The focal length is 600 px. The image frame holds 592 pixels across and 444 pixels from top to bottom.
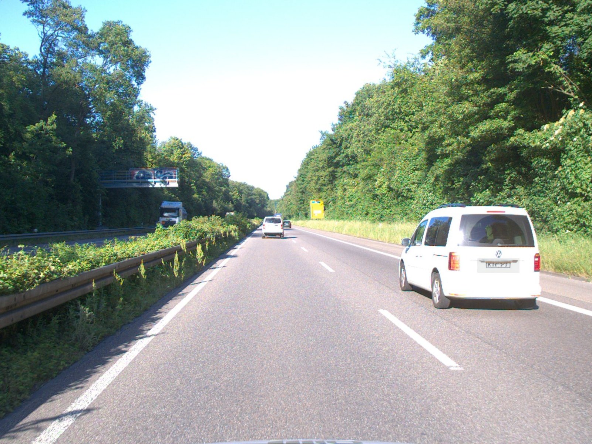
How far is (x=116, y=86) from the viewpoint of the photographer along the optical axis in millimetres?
57108

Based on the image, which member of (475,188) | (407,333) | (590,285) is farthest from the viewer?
(475,188)

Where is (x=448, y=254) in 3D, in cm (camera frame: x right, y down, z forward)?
(264, 53, 1041)

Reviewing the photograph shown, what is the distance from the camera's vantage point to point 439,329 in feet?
27.7

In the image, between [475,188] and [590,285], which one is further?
[475,188]

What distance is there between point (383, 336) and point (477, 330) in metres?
1.55

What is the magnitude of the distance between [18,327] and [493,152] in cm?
2669

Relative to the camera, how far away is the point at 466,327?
345 inches

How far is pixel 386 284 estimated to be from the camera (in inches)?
568

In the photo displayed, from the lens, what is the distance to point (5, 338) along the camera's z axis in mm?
6343

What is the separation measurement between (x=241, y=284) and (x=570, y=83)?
17.7m

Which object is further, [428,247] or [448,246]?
[428,247]

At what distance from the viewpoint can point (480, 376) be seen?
5860 mm

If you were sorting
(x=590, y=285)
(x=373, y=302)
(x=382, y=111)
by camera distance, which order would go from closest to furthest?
(x=373, y=302), (x=590, y=285), (x=382, y=111)

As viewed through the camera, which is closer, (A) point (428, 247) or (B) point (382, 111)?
(A) point (428, 247)

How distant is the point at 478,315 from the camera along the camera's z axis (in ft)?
32.3

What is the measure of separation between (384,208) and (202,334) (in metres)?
54.9

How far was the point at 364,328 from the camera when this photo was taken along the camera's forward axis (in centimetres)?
855

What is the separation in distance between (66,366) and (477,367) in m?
4.24

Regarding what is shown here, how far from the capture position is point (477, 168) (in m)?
33.9

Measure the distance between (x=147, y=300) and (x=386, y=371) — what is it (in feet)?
17.2

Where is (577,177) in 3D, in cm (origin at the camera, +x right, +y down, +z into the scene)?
(1089, -165, 2337)

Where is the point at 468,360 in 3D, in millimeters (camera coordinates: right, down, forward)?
(1898, 1449, 6627)
